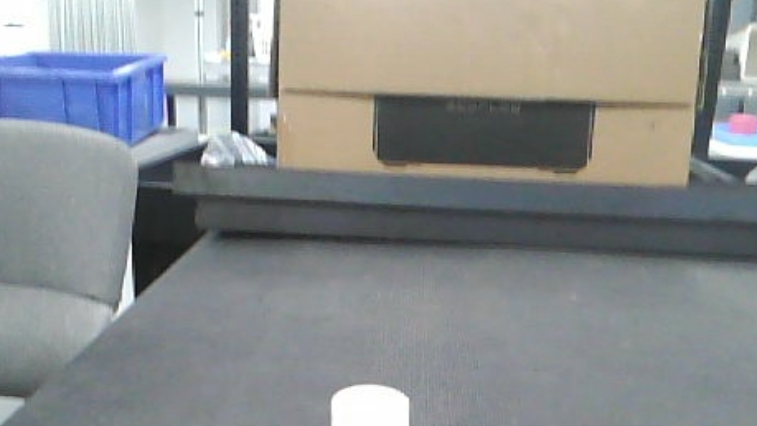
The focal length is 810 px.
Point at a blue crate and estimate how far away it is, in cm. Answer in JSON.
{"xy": [68, 89], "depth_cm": 162.3}
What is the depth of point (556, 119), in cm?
106.0
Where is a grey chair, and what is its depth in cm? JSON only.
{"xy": [40, 240], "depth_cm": 132.6}
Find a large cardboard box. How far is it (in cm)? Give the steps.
Location: (484, 75)
Edge pixels: (281, 67), (698, 84)
Size in pixels = √((698 − 281)² + (84 − 67)²) = 417 px
Physical size ≈ 53.1 cm
Distance = focal length × physical size / size in pixels = 810 × 53.1 / 417 = 103.1 cm
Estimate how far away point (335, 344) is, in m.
0.644
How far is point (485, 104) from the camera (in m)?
1.053
